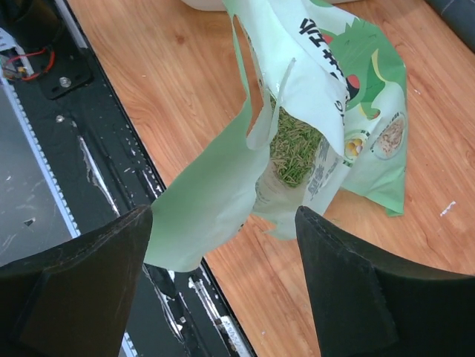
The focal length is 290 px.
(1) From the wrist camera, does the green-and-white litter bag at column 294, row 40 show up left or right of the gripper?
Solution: Easy: right.
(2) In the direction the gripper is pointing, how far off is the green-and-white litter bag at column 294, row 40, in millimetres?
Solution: Estimated 95 mm.
